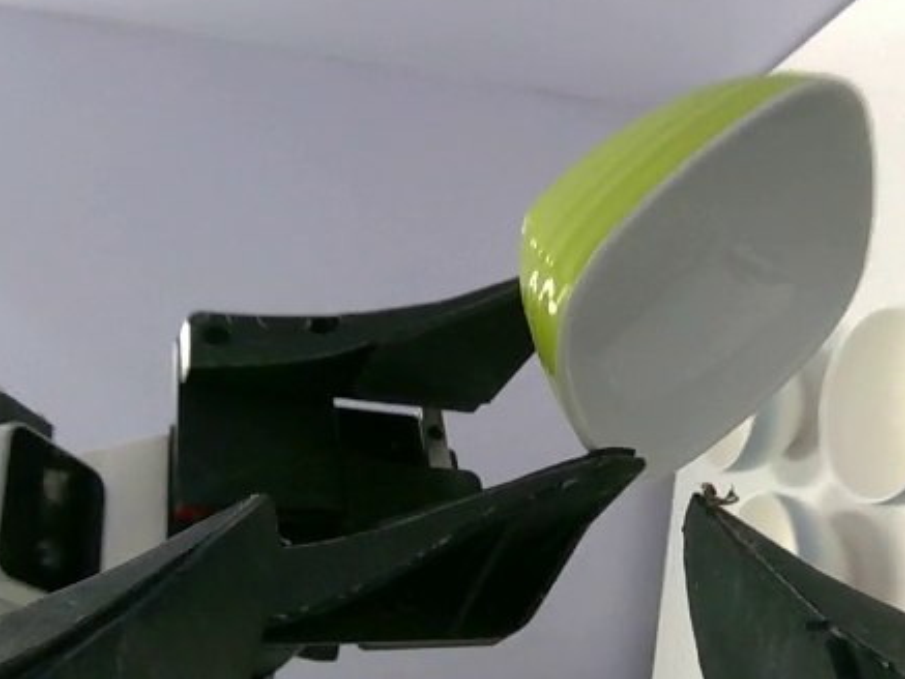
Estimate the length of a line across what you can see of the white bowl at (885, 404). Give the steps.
Real size ≈ 11.4 cm
Edges: (876, 501), (893, 307)
Size in the image = √((893 − 876)² + (501 − 307)²) = 195 px
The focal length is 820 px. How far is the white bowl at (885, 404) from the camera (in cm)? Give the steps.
Depth = focal length × real size / size in the image = 820 × 11.4 / 195 = 47.9 cm
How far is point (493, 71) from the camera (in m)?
0.915
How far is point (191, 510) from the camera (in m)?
0.230
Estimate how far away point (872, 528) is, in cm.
56.4
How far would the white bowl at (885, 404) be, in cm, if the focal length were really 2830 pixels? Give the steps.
Depth = focal length × real size / size in the image = 2830 × 11.4 / 195 = 165.4 cm
